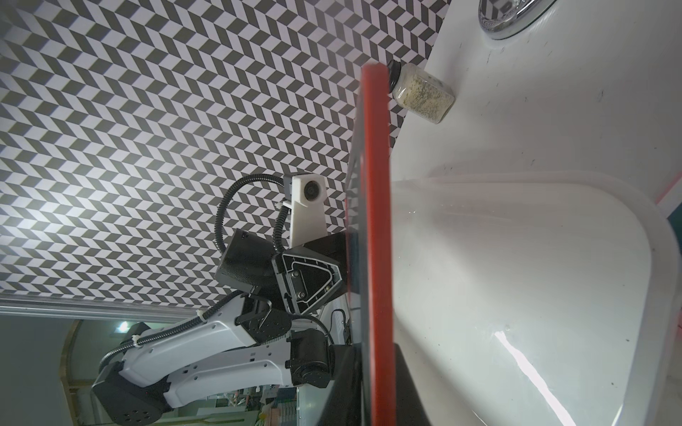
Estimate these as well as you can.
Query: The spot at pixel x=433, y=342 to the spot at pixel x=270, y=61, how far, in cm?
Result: 55 centimetres
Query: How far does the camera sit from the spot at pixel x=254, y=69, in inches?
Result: 19 inches
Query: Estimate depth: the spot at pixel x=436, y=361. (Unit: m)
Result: 0.30 metres
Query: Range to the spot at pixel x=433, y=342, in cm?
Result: 31 centimetres
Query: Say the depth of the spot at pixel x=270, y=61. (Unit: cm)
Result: 48 centimetres
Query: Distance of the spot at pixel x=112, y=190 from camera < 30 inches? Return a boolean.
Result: true
